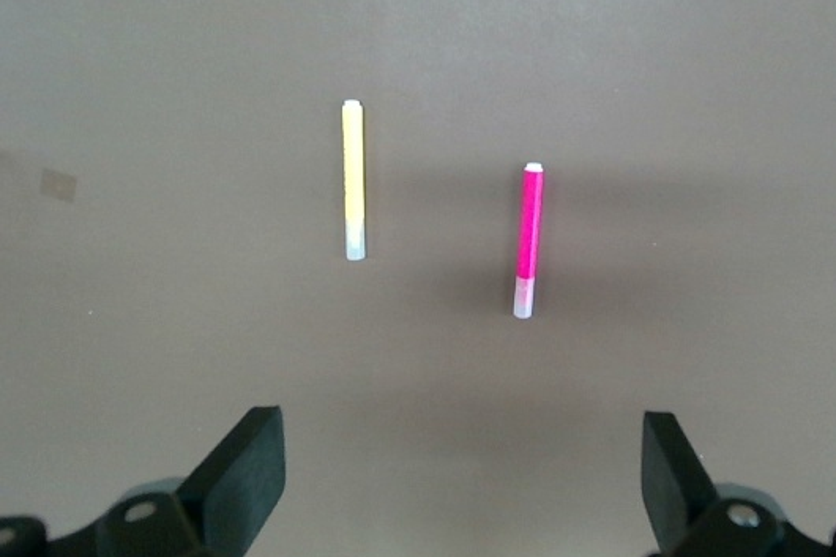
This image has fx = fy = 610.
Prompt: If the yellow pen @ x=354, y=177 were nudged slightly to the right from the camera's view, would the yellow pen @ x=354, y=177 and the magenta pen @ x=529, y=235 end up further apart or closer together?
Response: closer together

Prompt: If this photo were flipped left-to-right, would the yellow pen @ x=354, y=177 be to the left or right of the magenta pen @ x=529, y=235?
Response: right

